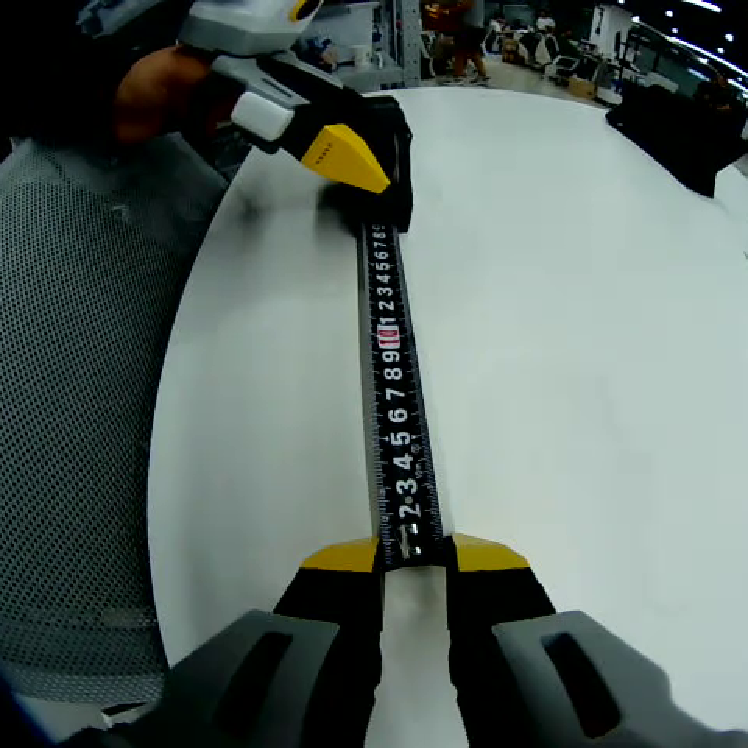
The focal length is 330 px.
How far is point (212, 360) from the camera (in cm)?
16.8
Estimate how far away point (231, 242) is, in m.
0.21
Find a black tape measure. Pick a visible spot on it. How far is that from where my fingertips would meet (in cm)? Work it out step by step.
Where the fingertips would meet: at (415, 533), depth ~ 12.5 cm
Black tape measure: at (398, 440), depth ~ 13.2 cm
Forward = object depth - fingertip depth = 13.2 - 12.5 = 0.7 cm
Right of the fingertips ~ -0.7 cm
Down from the fingertips ~ -3.8 cm
Distance = sqrt(forward**2 + right**2 + down**2) = sqrt(0.7**2 + (-0.7)**2 + (-3.8)**2) = 3.9 cm
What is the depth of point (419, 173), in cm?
24.1
